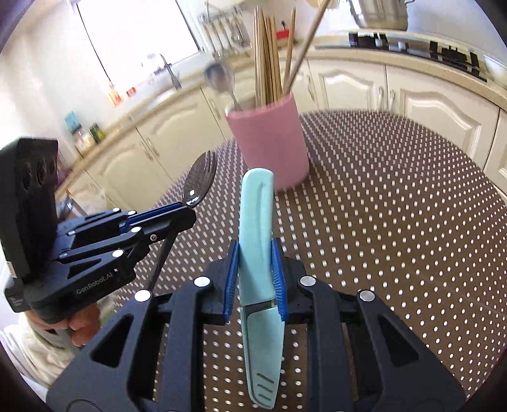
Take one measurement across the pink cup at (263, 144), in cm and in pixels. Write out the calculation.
Actual size ≈ 7.5 cm
Edges: (240, 151), (302, 134)
Size in the image = √((302 − 240)² + (151 − 134)²) = 64 px
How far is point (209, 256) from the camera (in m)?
0.211
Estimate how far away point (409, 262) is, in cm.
12.9
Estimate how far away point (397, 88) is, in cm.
42.1
